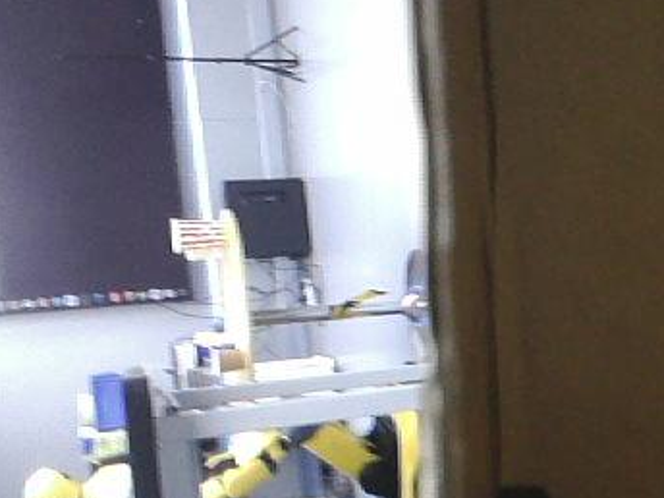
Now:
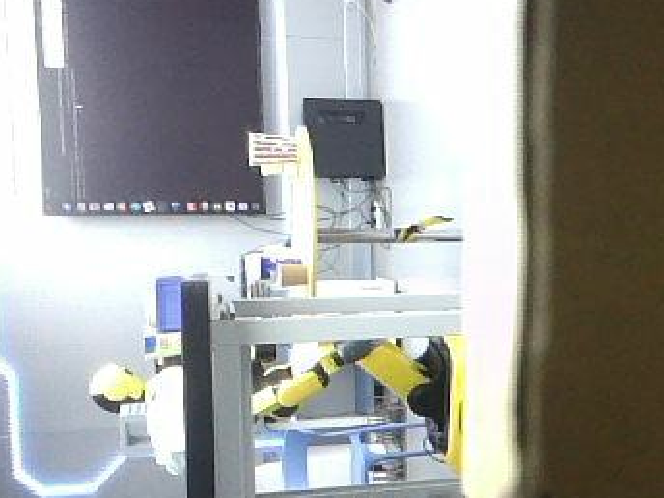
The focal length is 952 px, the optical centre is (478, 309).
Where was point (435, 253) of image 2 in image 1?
[372, 328]
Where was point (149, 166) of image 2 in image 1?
[69, 259]
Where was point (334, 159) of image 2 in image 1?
[260, 239]
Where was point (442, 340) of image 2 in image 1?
[389, 417]
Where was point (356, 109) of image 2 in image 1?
[277, 188]
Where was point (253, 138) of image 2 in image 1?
[177, 224]
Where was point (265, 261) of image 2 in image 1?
[200, 349]
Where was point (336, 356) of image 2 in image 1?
[282, 441]
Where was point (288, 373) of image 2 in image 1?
[233, 463]
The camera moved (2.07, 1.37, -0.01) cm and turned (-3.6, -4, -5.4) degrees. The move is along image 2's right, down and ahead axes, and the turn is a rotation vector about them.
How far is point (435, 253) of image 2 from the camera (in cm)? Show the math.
Same point in image 1: (372, 328)
Lens distortion: small
Corrected for the turn = (372, 328) rotated by (3.6, 4, 5.4) degrees = (440, 261)
Disparity in y = 261 - 253 = 8 px, too small to triangulate
Estimated depth: about 412.4 cm
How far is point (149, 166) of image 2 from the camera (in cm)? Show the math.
Same point in image 1: (69, 259)
Lens distortion: small
Corrected for the turn = (69, 259) rotated by (3.6, 4, 5.4) degrees = (152, 166)
Disparity in x = 152 - 149 = 3 px, too small to triangulate
Estimated depth: about 474.4 cm
